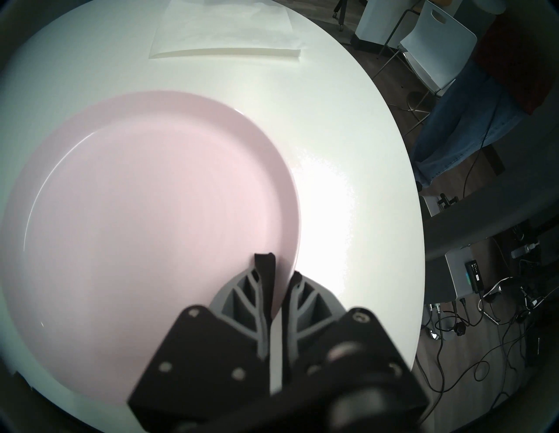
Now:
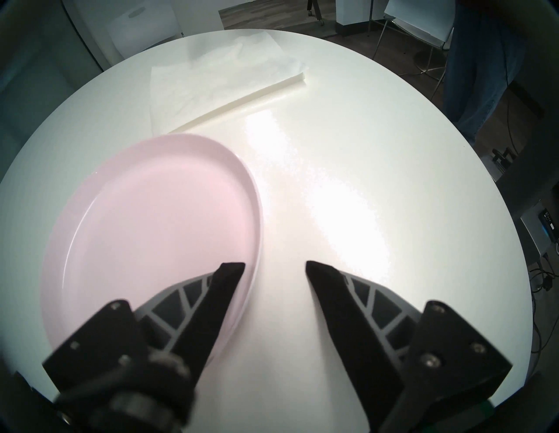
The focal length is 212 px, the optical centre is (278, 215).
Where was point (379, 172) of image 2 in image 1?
[328, 142]
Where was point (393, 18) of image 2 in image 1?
[405, 51]
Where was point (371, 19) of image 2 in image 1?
[386, 45]
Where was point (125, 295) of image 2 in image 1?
[82, 166]
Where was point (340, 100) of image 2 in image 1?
[321, 83]
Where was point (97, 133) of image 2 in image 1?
[101, 36]
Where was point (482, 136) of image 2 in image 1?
[438, 183]
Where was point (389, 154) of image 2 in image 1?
[340, 133]
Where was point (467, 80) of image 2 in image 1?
[445, 129]
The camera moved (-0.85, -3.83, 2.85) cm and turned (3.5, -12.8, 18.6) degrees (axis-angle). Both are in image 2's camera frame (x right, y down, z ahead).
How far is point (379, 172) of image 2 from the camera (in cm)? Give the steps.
In image 1: (328, 142)
Lens distortion: small
Without the rotation = (328, 142) rotated by (-3.5, 12.8, -18.6) degrees = (353, 131)
Parallax in y = 131 − 172 = -41 px
Pixels from centre = 131 − 215 = -84 px
Depth = (focal length × move down − pixels from centre × move ahead) ÷ parallax = (212 × (-3.83) − (-84) × 2.85) ÷ (-41) = (-811.96 − (-239.4)) ÷ (-41) = -572.56 ÷ (-41) = 14.0 cm
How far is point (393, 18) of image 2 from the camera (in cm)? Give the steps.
In image 1: (405, 51)
Lens distortion: too large to triangulate
Estimated depth ≈ 88.6 cm
